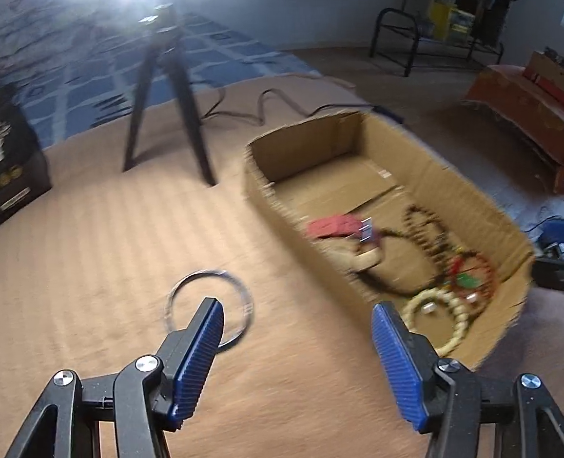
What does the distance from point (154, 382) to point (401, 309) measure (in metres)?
0.212

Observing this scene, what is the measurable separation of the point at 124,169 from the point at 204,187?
118 mm

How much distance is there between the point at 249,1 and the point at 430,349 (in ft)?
5.780

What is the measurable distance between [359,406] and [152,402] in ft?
0.572

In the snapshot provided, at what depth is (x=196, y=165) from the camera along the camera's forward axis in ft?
1.140

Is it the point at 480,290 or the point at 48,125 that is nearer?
the point at 480,290

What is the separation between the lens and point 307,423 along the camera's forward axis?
17.8cm

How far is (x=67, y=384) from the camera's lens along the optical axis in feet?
0.196

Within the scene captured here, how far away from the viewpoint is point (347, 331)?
22.5 cm

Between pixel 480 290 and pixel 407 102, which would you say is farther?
pixel 407 102

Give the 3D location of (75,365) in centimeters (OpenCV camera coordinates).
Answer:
(-17.0, 11.1, 18.4)

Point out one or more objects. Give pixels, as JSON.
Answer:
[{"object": "dark ring", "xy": [250, 310]}]

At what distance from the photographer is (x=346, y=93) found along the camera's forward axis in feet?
1.694

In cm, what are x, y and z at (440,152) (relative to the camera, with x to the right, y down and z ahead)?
(60.2, -29.4, 100.4)

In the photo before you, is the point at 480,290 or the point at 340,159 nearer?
the point at 480,290

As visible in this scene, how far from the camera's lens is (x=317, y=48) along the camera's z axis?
1679 millimetres

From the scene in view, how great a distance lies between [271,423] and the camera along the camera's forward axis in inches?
6.96

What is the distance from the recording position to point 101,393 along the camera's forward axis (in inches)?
2.54
